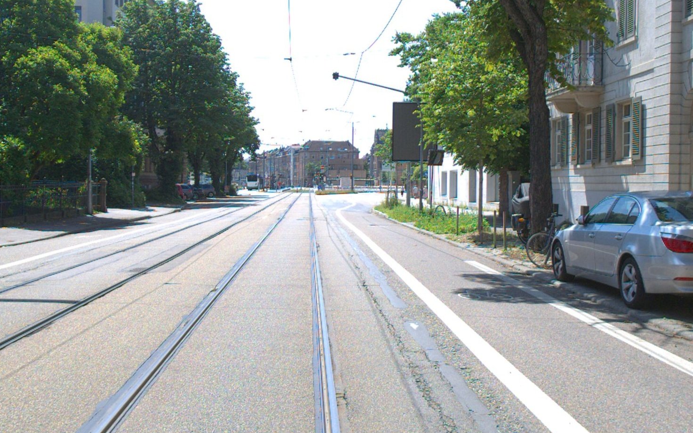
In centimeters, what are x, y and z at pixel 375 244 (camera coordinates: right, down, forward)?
(78, 72, 2030)

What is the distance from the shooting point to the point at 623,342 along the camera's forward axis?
8.07 m

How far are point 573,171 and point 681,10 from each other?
26.1ft

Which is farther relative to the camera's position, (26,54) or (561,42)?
(26,54)

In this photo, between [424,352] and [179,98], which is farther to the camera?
[179,98]

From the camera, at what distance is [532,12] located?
49.0 feet

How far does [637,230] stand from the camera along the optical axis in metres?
10.1

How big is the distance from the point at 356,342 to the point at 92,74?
86.4 feet

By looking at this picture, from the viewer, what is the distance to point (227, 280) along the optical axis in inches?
496

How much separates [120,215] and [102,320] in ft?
104

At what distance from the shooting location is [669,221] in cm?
976

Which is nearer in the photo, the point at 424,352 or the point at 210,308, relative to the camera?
the point at 424,352

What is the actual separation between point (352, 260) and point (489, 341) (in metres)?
8.11

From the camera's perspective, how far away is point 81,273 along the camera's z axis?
525 inches

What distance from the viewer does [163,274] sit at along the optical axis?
1305 centimetres

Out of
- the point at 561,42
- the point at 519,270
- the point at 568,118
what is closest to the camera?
the point at 519,270

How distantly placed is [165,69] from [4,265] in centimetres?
4539

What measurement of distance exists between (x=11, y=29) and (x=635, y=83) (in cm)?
2458

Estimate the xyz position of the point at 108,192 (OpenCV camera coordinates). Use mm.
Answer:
(-14688, -1446, 46557)

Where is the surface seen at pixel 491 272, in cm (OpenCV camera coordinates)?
(272, 100, 1437)

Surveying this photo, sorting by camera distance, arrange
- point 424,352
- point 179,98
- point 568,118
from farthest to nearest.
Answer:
1. point 179,98
2. point 568,118
3. point 424,352

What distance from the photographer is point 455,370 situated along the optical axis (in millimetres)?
6553

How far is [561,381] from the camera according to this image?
20.7ft
